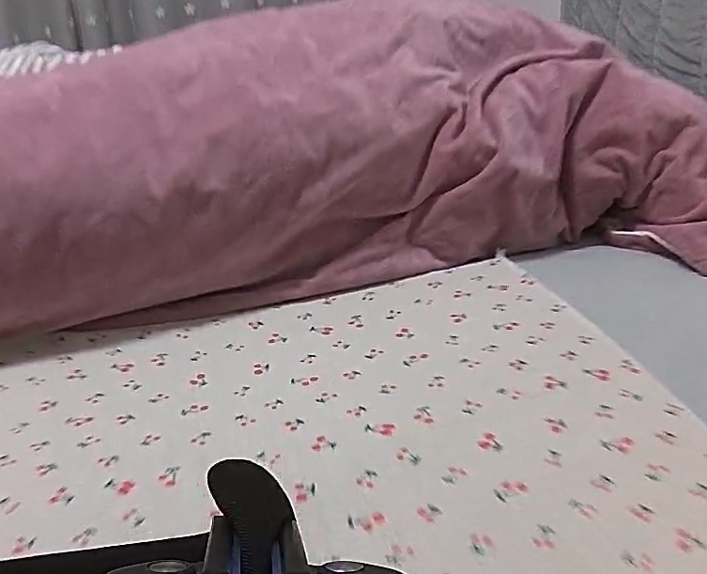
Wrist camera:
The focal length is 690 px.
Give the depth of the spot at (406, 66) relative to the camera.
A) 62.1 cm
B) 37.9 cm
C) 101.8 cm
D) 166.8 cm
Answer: A)
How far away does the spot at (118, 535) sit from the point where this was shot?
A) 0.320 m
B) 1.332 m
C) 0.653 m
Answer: A)
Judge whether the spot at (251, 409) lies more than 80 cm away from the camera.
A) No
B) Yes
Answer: A)
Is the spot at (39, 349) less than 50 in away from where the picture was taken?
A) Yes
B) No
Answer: A)
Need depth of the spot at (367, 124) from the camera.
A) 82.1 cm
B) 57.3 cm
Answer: B)
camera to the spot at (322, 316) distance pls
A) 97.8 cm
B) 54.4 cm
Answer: B)
